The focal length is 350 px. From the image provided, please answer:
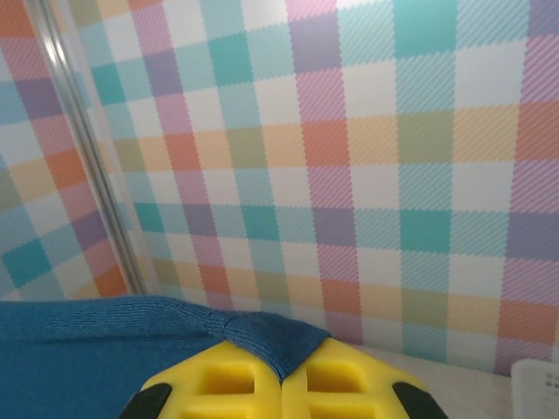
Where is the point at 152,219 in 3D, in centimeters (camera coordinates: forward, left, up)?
(95.5, 34.5, -2.7)

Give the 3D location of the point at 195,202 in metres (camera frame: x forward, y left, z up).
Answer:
(0.866, 0.207, 0.018)

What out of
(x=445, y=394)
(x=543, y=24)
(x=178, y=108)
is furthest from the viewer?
(x=178, y=108)

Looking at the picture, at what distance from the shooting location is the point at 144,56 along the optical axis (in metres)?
0.759

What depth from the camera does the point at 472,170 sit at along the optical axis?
0.584 metres

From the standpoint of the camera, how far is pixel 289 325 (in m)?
0.089

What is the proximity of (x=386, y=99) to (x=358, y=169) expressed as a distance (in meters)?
0.133

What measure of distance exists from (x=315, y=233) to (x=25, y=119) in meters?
0.708

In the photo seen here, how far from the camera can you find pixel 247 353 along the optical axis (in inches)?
2.92

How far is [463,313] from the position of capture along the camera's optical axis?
2.261 ft

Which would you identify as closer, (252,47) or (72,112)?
(252,47)

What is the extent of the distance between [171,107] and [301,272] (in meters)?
0.475

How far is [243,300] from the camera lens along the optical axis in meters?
0.930

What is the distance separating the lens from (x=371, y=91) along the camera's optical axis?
1.970 ft

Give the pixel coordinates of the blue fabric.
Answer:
(100, 354)

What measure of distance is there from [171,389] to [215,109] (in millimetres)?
729

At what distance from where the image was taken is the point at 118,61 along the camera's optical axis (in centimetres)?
79.3
